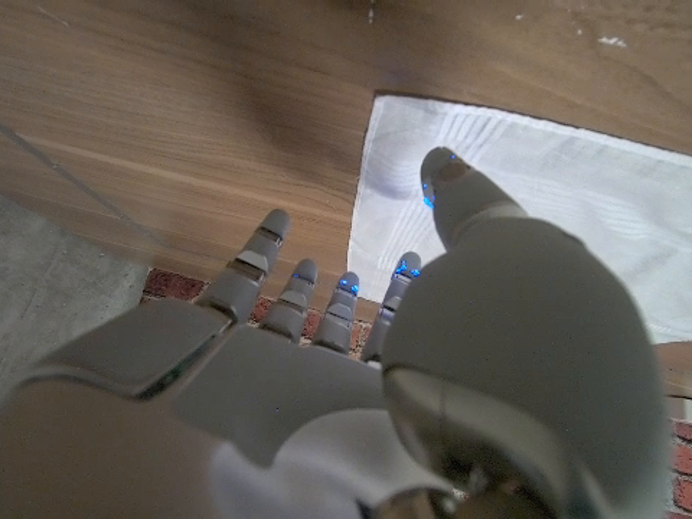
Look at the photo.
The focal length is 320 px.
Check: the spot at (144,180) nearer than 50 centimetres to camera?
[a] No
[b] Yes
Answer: b
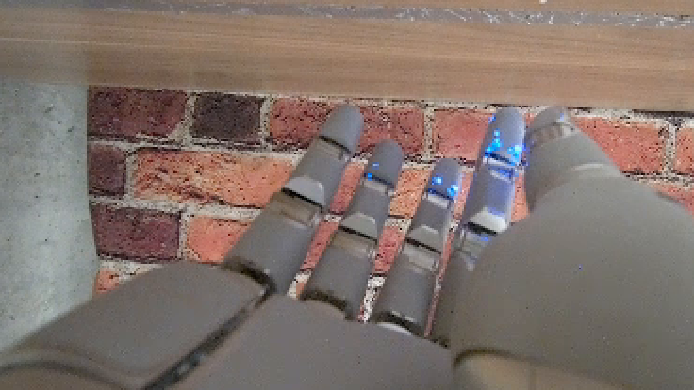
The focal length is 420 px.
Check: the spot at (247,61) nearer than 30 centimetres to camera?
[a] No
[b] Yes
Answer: a
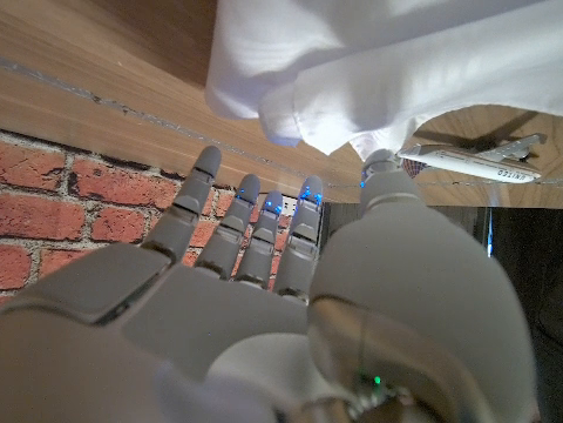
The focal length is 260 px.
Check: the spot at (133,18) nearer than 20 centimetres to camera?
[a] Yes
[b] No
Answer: a
